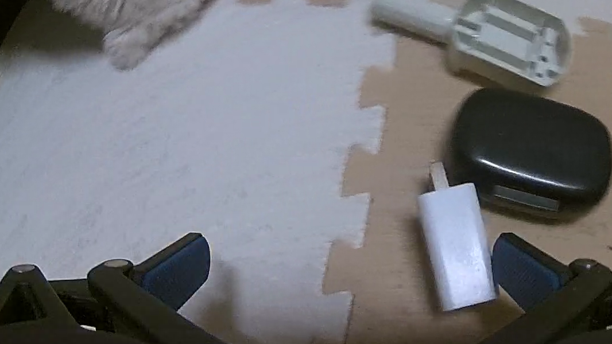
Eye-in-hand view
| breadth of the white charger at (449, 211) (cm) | 2.3 |
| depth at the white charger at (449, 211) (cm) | 15.8 |
